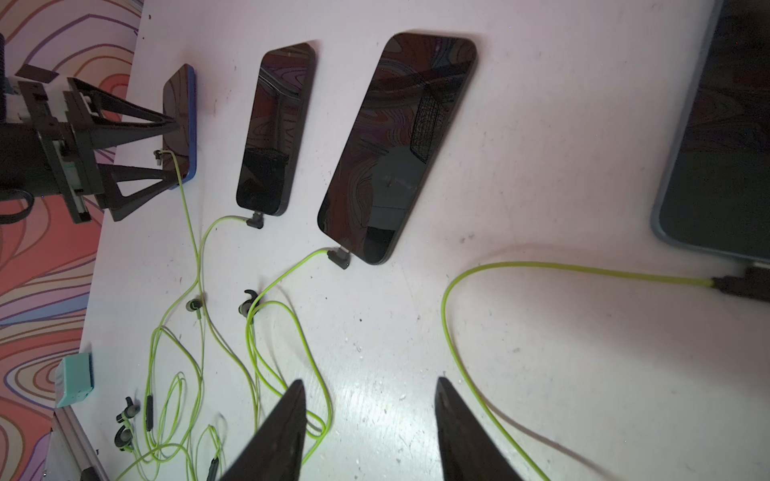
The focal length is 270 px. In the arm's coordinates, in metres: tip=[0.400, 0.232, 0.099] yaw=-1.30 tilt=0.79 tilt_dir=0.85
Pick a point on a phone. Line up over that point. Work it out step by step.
Phone: at (418, 82)
Where the gripper would land: (440, 349)
Error right in the image ≈ -0.004 m
Error up in the image ≈ 0.167 m
Image right, in the arm's axes = (cos(yaw), sin(yaw)) = (cos(-1.30), sin(-1.30)) = (0.267, -0.964)
Image up, in the arm's axes = (-sin(yaw), cos(yaw)) = (0.964, 0.267)
Move = error right · image right + error up · image up = -0.004 · (0.267, -0.964) + 0.167 · (0.964, 0.267) = (0.160, 0.048) m
Target = tip + move = (0.400, 0.232) + (0.160, 0.048) = (0.560, 0.280) m
Distance to move = √(0.160² + 0.048²) = 0.167 m
Lined up to begin with (within 0.02 m)? 0.167 ≥ 0.02, so no
